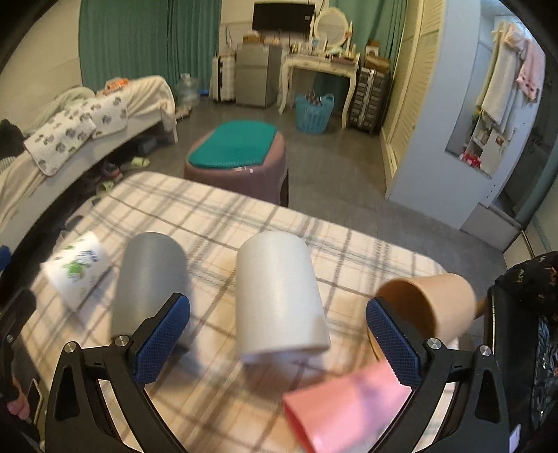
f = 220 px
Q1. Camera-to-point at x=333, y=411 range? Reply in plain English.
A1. The depth is 9.6 cm.

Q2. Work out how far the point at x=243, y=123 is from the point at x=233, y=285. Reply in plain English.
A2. Just about 58.8 cm.

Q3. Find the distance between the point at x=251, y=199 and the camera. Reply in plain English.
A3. Roughly 30.6 cm from the viewpoint.

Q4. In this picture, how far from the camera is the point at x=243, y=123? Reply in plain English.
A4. About 62.8 cm from the camera.

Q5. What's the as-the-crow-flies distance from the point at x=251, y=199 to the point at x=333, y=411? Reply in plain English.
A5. Close to 27.4 cm.

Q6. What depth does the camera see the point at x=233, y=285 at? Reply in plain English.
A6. About 21.7 cm.

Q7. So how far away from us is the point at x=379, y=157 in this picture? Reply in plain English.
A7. 162.9 cm, roughly.

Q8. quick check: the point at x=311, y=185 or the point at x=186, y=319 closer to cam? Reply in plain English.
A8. It looks like the point at x=186, y=319 is nearer.

